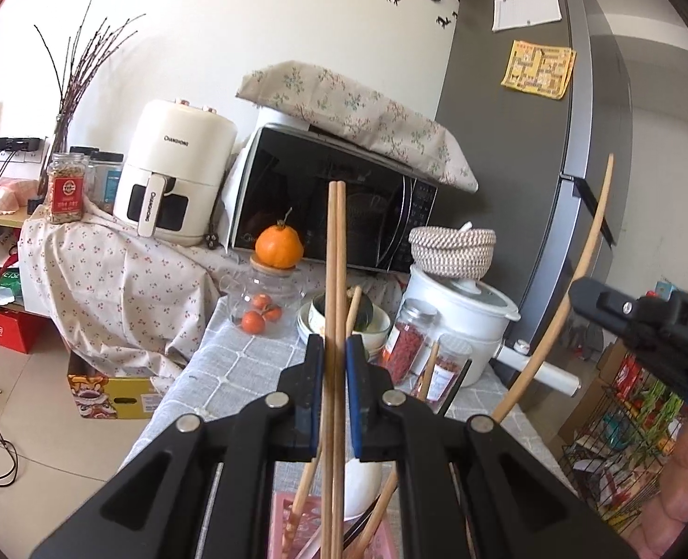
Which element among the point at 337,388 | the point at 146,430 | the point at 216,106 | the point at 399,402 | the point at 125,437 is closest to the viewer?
the point at 399,402

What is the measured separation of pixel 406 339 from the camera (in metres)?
0.437

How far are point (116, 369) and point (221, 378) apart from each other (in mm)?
340

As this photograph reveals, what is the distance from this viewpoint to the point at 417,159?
585 mm

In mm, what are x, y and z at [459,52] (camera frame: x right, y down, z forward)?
(460, -874, 785)

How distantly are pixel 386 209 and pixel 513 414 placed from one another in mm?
518

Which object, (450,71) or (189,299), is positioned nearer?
(189,299)

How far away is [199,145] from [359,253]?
42.0 centimetres

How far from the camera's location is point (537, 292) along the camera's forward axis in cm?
57.9

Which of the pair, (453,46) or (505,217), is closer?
(505,217)

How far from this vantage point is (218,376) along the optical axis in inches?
13.93

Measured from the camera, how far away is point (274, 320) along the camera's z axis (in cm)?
53.5

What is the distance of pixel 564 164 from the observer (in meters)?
0.513

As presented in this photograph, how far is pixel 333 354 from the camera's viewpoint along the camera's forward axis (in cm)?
11.2

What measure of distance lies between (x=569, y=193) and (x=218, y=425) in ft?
2.494

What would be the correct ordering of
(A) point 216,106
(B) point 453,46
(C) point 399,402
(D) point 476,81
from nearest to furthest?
(C) point 399,402, (A) point 216,106, (D) point 476,81, (B) point 453,46

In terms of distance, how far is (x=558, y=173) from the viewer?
0.529 meters

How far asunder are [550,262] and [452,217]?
1.177 ft

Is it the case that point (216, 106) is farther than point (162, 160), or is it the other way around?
point (216, 106)

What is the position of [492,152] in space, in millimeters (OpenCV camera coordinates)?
(443, -371, 706)

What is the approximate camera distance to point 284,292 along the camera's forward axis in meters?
0.516

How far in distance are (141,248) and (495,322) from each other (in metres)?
0.661

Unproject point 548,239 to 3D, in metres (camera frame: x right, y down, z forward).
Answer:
(0.494, -0.093, 0.560)
